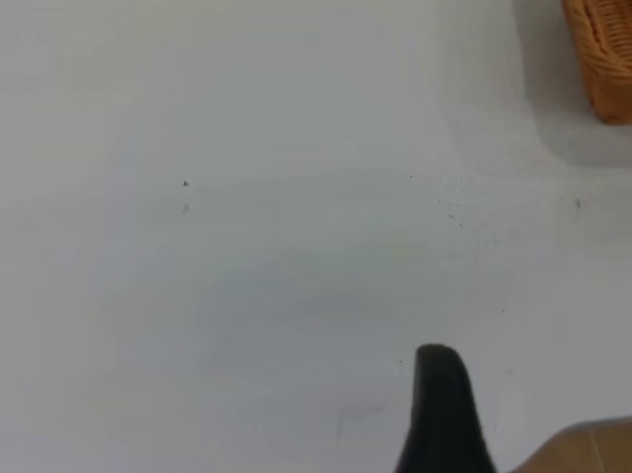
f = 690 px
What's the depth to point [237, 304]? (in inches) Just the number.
18.1
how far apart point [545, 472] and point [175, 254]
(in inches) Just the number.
10.7
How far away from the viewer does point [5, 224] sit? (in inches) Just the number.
19.6
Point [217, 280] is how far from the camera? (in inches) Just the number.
18.4
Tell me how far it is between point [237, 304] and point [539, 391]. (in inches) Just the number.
7.8
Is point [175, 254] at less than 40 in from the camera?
yep
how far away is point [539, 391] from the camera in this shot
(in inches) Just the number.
16.5
